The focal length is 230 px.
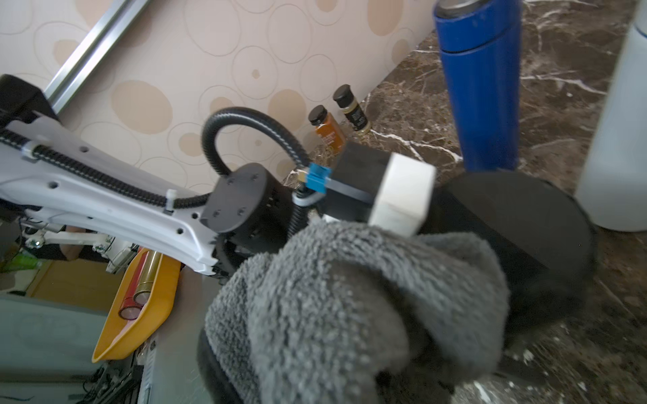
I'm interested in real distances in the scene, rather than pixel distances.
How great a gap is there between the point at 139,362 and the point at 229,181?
721 millimetres

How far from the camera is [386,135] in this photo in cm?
48.1

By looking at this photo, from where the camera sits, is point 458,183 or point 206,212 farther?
point 206,212

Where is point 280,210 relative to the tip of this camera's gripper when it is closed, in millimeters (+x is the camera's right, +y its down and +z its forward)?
(-32, -44, 76)

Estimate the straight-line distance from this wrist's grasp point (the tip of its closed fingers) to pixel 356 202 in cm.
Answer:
5.3

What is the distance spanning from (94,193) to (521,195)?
0.964ft

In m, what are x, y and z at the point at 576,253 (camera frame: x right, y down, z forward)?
(0.088, 0.017, 0.078)

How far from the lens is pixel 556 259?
0.260 ft

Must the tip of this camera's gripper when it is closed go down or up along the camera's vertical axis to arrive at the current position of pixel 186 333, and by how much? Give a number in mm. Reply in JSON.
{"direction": "down", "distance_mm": 251}

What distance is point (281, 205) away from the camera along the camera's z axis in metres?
0.17

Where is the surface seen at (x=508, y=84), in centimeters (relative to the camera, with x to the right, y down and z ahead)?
(18.2, -10.6, 22.0)

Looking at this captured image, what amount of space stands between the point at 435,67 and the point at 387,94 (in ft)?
0.36

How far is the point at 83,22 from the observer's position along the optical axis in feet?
1.27

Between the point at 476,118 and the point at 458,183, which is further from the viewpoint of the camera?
the point at 476,118

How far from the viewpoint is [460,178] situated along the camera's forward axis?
0.11 m

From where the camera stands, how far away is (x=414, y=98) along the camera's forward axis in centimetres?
48.4

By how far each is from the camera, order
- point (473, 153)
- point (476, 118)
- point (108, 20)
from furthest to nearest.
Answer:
point (108, 20) → point (473, 153) → point (476, 118)

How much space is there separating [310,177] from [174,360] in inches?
24.92

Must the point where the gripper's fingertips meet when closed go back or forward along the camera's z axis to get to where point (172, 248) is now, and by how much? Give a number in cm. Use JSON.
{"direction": "forward", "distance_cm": 13.7}

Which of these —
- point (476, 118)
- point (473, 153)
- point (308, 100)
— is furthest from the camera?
point (308, 100)

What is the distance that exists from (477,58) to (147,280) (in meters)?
0.89

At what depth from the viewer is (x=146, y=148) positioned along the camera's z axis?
0.53 meters

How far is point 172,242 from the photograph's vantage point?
21.9 cm

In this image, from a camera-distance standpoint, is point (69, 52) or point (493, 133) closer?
point (493, 133)

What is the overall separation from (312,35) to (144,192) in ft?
1.64

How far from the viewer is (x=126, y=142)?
19.84 inches

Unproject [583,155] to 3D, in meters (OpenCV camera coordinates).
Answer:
(0.318, -0.052, 0.273)
